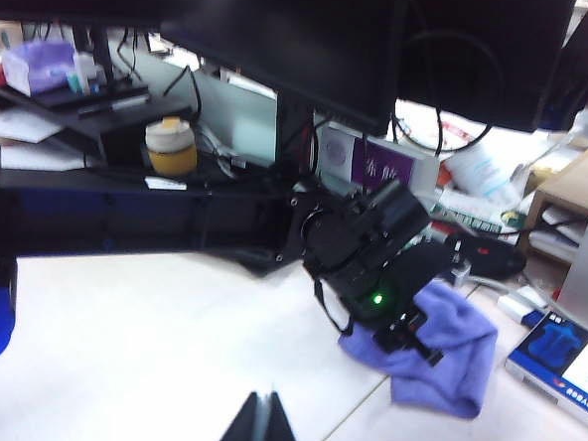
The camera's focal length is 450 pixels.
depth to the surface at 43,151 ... 1.00 meters.
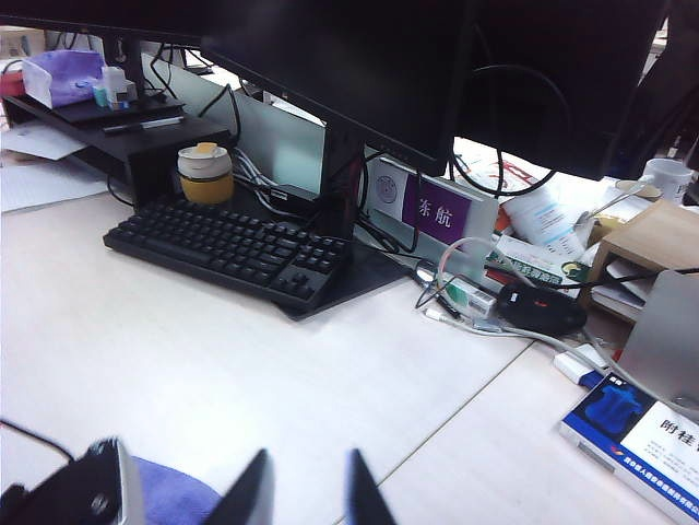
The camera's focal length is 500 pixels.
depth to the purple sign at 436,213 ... 0.71 meters.
